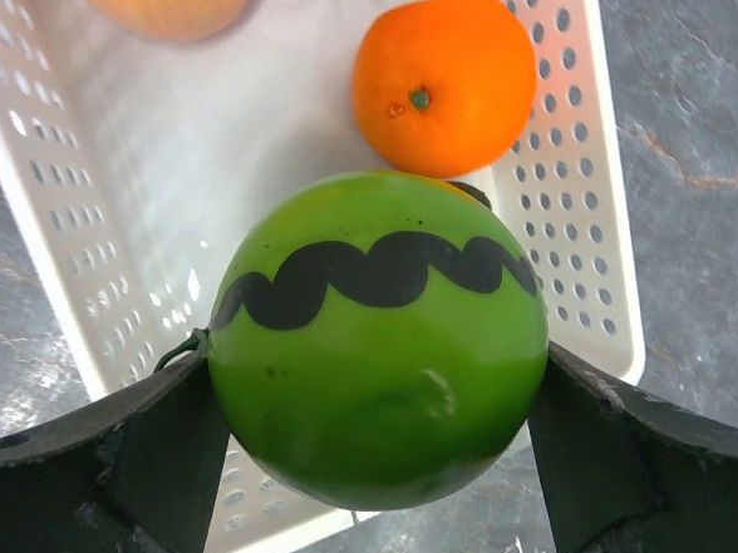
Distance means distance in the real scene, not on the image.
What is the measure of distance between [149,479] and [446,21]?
16.9cm

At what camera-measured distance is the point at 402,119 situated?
0.630 ft

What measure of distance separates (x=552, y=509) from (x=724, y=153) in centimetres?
31.1

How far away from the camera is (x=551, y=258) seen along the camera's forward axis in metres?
0.25

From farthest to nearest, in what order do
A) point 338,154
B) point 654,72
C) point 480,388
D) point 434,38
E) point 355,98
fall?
1. point 654,72
2. point 338,154
3. point 355,98
4. point 434,38
5. point 480,388

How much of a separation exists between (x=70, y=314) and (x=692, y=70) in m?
0.36

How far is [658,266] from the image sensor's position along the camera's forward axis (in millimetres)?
314

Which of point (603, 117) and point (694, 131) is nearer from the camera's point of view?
point (603, 117)

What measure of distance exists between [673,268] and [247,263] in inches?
12.39

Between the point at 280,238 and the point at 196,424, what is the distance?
0.159 feet

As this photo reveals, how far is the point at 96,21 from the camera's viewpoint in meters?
0.20

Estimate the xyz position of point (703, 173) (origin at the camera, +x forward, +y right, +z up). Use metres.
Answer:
(0.314, 0.221, 0.068)

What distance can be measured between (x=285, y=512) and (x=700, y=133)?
0.33m

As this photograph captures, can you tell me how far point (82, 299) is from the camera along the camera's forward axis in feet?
0.51

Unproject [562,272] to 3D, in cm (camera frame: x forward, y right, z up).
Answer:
(24.0, 9.7, 0.2)

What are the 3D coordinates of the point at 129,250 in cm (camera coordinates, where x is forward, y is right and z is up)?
(22.0, -10.6, 1.2)

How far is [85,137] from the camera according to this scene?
210mm

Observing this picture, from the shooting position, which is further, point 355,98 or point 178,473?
point 355,98

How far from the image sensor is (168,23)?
0.607 feet

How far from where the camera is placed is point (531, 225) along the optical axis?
25.5cm

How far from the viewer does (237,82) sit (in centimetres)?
22.3

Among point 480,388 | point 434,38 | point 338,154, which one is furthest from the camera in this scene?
point 338,154

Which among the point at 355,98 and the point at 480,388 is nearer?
the point at 480,388
